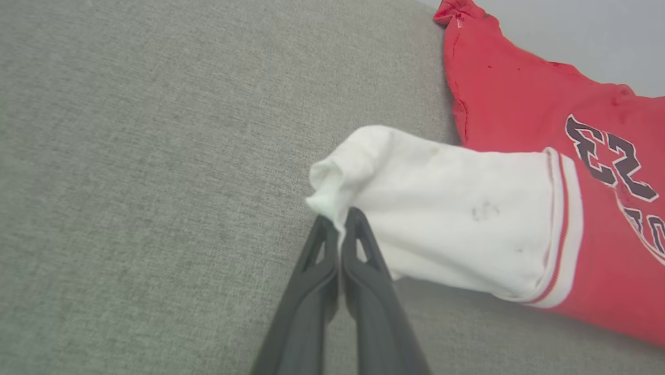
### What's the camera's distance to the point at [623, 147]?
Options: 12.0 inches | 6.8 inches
12.0 inches

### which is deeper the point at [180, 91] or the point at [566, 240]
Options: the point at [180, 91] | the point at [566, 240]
the point at [180, 91]

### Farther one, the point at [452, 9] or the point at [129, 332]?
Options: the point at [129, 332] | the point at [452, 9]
the point at [452, 9]

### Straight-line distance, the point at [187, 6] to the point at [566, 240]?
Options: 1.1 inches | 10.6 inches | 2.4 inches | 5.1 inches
10.6 inches

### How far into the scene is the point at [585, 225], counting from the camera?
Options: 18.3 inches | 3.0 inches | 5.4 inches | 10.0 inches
5.4 inches

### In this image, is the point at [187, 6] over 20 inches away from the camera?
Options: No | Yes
No

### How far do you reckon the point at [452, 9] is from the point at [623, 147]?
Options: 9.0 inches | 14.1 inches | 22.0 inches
9.0 inches

